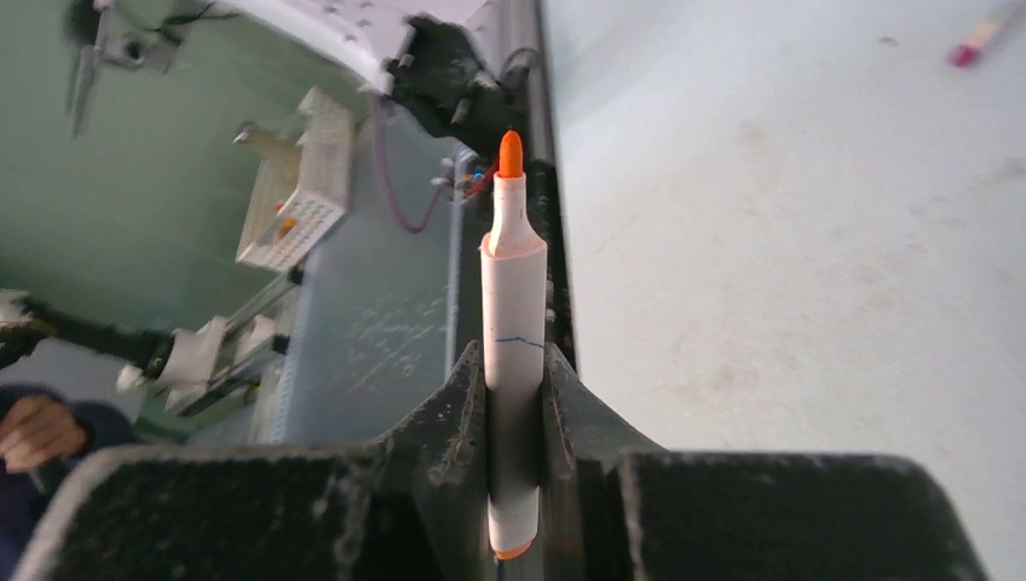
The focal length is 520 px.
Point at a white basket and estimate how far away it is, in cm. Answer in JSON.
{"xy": [315, 206], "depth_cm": 80.6}
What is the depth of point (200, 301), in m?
1.703
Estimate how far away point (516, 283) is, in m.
0.102
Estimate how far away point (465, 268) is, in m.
0.536
